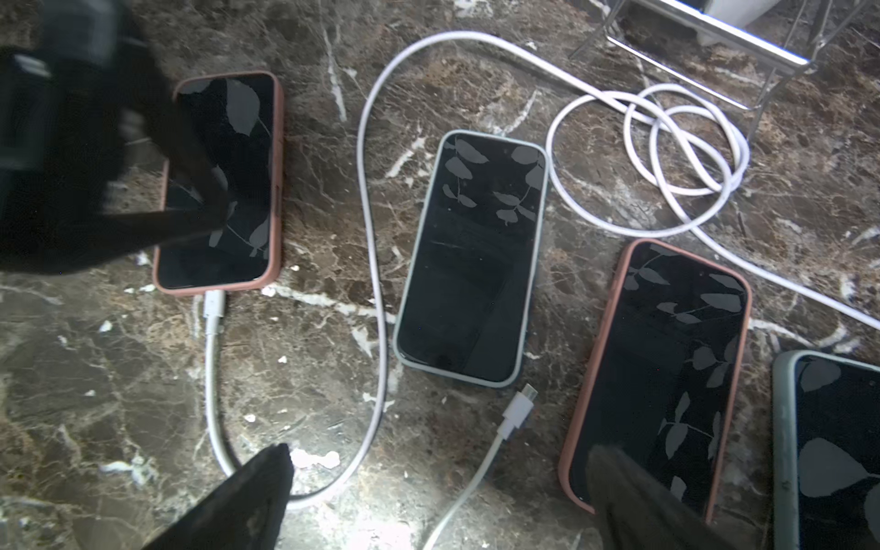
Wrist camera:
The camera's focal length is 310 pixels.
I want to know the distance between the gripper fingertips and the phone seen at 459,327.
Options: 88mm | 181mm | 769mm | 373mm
88mm
